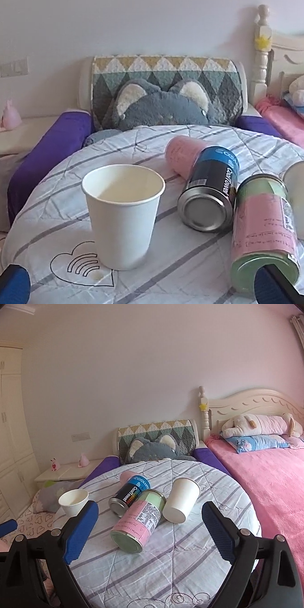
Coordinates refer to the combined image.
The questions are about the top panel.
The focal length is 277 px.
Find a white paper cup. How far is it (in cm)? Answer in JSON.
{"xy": [123, 216], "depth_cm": 22.8}
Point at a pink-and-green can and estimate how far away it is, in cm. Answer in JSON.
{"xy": [264, 230], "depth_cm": 23.0}
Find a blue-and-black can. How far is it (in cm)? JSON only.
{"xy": [209, 194], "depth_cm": 29.5}
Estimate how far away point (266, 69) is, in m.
1.211
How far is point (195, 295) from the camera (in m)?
0.244
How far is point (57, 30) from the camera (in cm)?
118.1
